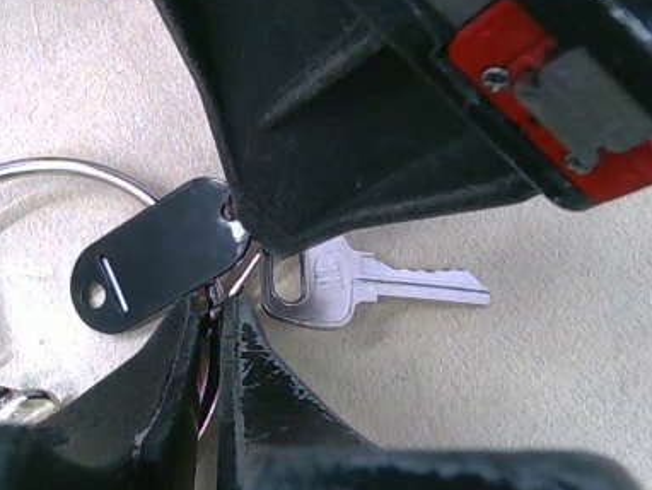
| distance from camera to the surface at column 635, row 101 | 4.9 cm |
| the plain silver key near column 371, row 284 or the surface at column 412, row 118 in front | The surface at column 412, row 118 |
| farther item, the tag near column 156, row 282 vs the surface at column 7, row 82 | The surface at column 7, row 82 |
